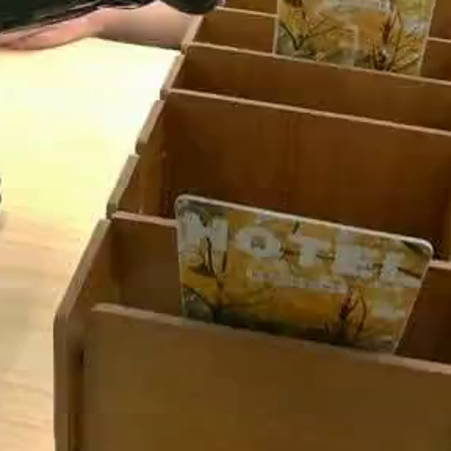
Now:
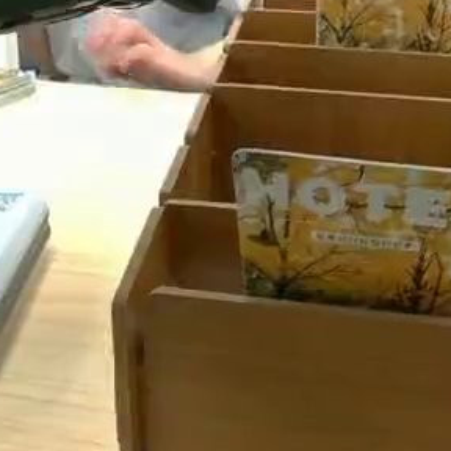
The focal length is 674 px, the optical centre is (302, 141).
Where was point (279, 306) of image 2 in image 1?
[213, 331]
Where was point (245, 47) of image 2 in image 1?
[202, 50]
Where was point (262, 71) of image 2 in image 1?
[218, 77]
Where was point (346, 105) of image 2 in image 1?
[296, 122]
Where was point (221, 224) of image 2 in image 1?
[165, 240]
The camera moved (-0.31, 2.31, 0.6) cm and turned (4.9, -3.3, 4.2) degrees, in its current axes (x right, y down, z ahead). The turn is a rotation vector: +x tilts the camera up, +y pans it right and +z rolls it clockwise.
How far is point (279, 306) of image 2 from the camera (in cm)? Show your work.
In image 1: (213, 331)
Lens distortion: small
Without the rotation = (213, 331) rotated by (-4.9, 3.3, -4.2) degrees = (267, 398)
Disparity in y = 398 - 306 = 92 px
Pixels from centre = 398 - 141 = 257 px
Depth = (focal length * move down - pixels from centre * move ahead) / disparity = (674 * 2.31 - 257 * 0.6) / 92 = (1556.94 - 154.2) / 92 = 1402.74 / 92 = 15.2 cm
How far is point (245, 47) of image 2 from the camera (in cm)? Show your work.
In image 1: (202, 50)
Lens distortion: small
Without the rotation = (202, 50) rotated by (-4.9, 3.3, -4.2) degrees = (238, 115)
Disparity in y = 115 - 47 = 68 px
Pixels from centre = 115 - 141 = -26 px
Depth = (focal length * move down - pixels from centre * move ahead) / disparity = (674 * 2.31 - (-26) * 0.6) / 68 = (1556.94 - (-15.6)) / 68 = 1572.54 / 68 = 23.1 cm
